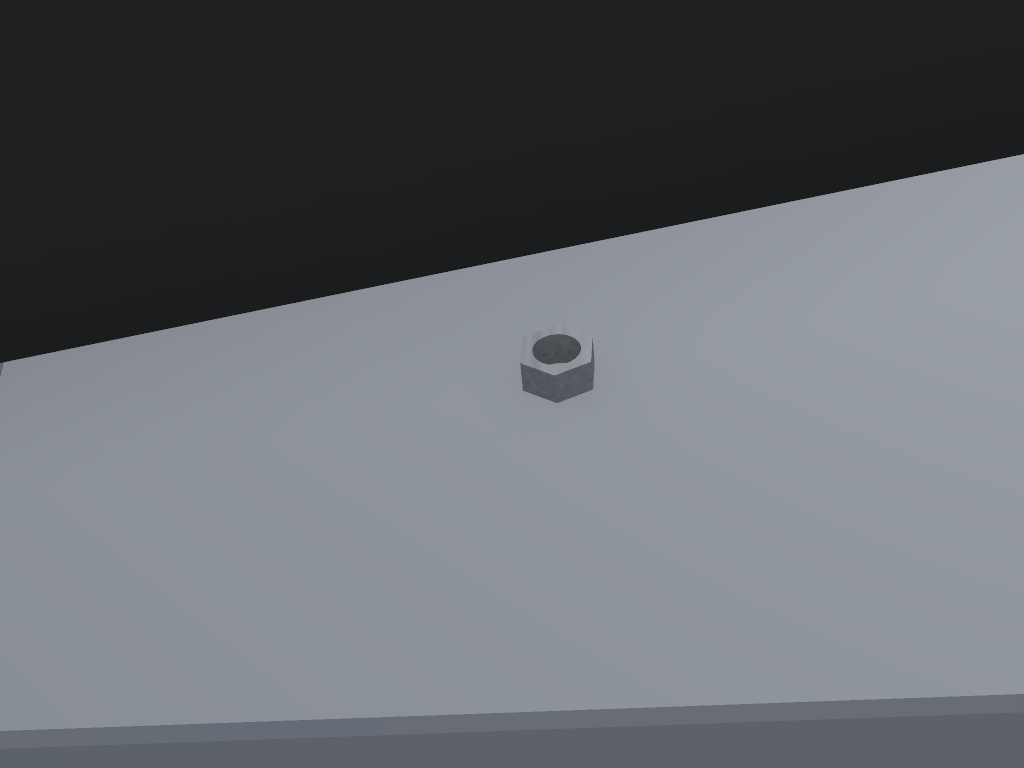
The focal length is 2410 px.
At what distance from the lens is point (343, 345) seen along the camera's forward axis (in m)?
0.45

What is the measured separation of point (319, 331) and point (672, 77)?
8.2cm

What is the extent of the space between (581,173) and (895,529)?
0.10m

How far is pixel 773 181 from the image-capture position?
1.553 ft

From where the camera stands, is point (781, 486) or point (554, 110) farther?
point (554, 110)

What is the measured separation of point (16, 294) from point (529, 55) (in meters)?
0.10

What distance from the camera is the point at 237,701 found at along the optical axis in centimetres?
38.6

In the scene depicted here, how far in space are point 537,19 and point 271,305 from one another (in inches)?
3.02

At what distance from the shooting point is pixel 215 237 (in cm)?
45.2

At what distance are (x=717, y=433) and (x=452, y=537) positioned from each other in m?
0.05

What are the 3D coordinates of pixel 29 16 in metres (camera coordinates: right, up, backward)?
(-0.083, 0.063, -0.415)

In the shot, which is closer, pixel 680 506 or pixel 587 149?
pixel 680 506

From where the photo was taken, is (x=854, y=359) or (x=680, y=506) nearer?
(x=680, y=506)

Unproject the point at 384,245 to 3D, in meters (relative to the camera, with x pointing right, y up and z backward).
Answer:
(-0.024, 0.027, -0.462)

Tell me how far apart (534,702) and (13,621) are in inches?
3.58

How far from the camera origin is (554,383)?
0.43m

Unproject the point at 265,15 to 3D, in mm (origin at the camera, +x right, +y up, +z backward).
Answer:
(-43, 65, -425)

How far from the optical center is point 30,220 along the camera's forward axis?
44.0cm

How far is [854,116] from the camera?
0.47m

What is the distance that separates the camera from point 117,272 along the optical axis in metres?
0.45

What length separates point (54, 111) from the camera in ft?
1.40
